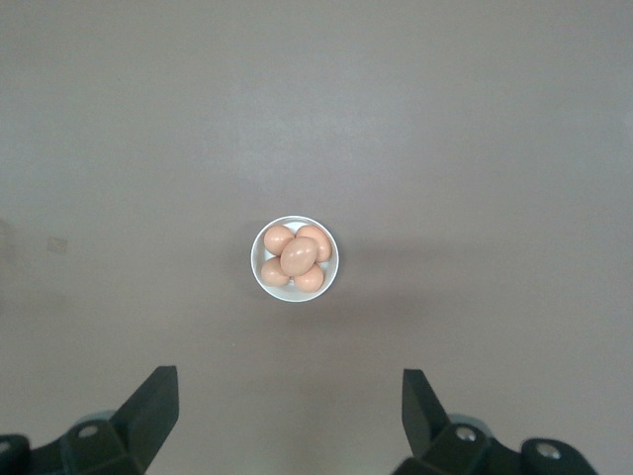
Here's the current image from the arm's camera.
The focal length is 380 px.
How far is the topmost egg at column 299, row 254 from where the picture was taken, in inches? 19.9 inches
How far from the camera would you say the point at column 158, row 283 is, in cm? 57.8 centimeters
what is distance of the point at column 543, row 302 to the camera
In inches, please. 22.5 inches
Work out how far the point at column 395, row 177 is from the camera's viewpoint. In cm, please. 54.8 centimeters
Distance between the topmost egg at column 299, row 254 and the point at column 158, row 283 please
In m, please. 0.233 meters
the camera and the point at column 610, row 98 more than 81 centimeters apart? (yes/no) no
